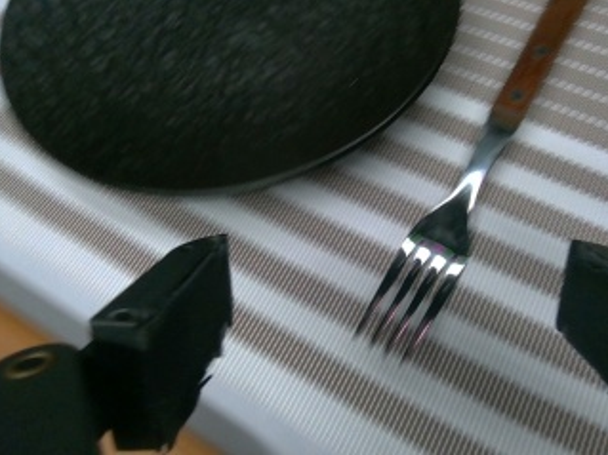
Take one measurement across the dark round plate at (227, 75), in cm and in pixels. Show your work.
Real size: about 17.3 cm
Opposite edges: (6, 96), (418, 96)
Apparent size = 418 - 6 = 412 px
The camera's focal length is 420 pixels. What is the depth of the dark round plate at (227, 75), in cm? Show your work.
Distance from the camera = focal length * real size / apparent size = 420 * 17.3 / 412 = 17.6 cm
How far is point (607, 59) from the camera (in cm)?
18.3
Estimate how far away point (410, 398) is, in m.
0.14
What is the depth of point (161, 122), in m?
0.18
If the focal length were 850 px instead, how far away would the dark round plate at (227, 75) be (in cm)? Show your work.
Distance from the camera = focal length * real size / apparent size = 850 * 17.3 / 412 = 35.7 cm
